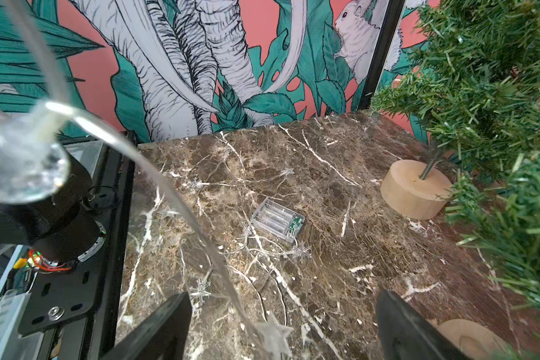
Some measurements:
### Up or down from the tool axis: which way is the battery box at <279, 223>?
Down.

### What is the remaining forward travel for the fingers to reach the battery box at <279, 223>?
226 mm.

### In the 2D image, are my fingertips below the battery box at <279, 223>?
Yes.

